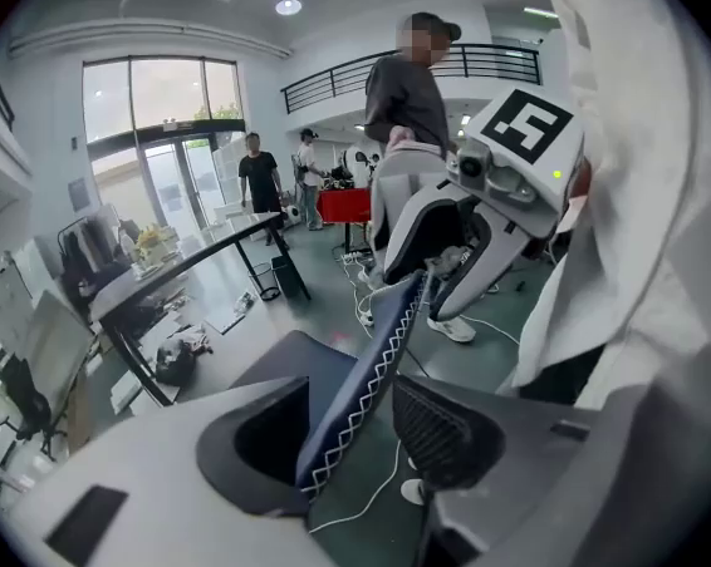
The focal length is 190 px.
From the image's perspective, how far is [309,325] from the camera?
4.475 feet

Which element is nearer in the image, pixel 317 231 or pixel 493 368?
pixel 493 368

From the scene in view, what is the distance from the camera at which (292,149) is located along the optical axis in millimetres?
4858

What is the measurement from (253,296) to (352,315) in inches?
41.14

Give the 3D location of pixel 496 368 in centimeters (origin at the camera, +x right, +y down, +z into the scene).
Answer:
(83.3, 50.2, 91.3)

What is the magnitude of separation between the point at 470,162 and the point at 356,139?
7.652 metres

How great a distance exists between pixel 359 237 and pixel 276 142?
4.332 m

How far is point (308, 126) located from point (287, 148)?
90.6cm

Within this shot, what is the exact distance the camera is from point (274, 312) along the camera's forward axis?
1.521m

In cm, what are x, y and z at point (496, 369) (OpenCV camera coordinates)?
(82.9, 50.7, 90.7)

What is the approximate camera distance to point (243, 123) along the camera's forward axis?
11.536ft

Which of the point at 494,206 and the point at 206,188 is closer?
the point at 494,206

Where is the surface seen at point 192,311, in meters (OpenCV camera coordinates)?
(-1.716, 0.303, 1.624)

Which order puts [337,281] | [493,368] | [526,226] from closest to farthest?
[526,226], [493,368], [337,281]

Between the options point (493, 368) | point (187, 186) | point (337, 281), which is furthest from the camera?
point (187, 186)

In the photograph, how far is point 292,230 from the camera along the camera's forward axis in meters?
3.591

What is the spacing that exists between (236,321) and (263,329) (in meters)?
0.305

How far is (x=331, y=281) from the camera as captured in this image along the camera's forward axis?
6.030ft

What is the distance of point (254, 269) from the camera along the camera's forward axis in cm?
176.6

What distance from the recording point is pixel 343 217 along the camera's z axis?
1.814 meters

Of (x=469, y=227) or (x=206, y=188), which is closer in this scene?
(x=469, y=227)

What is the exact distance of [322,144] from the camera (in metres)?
5.801

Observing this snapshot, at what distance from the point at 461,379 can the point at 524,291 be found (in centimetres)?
112.7
